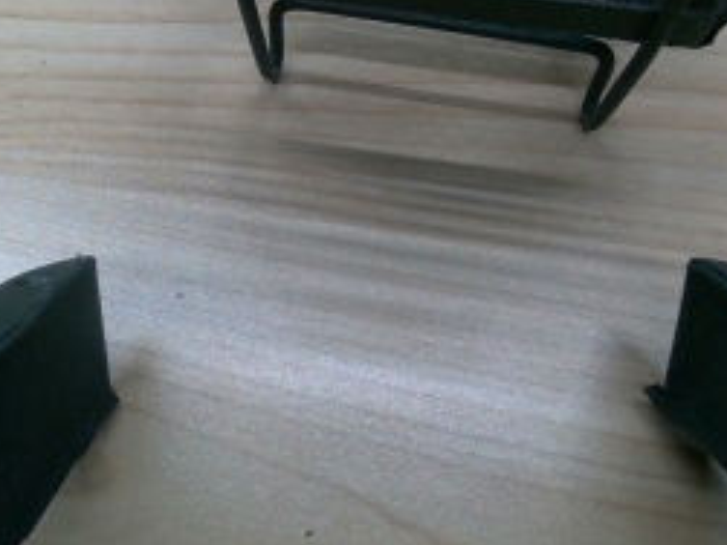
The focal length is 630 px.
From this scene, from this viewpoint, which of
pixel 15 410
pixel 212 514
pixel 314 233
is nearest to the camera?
pixel 15 410

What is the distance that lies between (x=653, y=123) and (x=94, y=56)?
4.46 inches

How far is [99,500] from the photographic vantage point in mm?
90

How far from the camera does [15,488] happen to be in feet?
0.212

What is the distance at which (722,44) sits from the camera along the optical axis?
133 millimetres

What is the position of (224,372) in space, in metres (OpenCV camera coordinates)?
(-0.022, 0.016, 0.099)

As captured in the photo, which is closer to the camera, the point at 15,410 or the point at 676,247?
the point at 15,410

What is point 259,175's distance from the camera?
115mm

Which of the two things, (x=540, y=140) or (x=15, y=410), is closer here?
(x=15, y=410)

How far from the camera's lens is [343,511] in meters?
0.091

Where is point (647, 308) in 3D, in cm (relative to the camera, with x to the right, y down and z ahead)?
(4.7, 0.6, 10.7)

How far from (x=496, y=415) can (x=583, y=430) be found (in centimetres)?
1.3

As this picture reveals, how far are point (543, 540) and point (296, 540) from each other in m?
0.034

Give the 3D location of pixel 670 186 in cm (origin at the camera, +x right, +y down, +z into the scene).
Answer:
(5.6, -1.6, 11.7)

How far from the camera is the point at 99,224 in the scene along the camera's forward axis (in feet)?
0.358

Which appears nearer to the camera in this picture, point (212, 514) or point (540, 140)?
point (212, 514)

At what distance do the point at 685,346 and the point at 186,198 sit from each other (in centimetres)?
8.2

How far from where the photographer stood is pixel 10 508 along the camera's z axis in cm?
6.4

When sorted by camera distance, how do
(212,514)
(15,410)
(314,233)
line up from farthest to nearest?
(314,233)
(212,514)
(15,410)

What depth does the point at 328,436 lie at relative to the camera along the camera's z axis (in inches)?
3.76

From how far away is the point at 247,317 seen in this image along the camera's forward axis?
0.103 metres

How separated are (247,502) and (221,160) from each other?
60 mm

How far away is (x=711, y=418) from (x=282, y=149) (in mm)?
81
